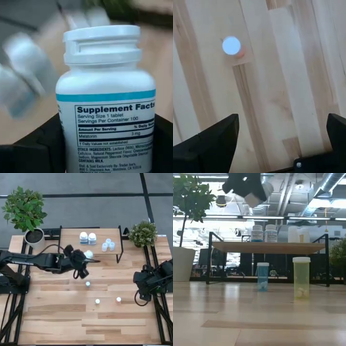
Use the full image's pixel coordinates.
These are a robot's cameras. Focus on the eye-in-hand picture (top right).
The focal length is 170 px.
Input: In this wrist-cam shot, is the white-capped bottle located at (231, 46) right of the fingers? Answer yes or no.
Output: no
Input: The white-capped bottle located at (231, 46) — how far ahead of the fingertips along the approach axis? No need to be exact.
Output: 15 centimeters more.
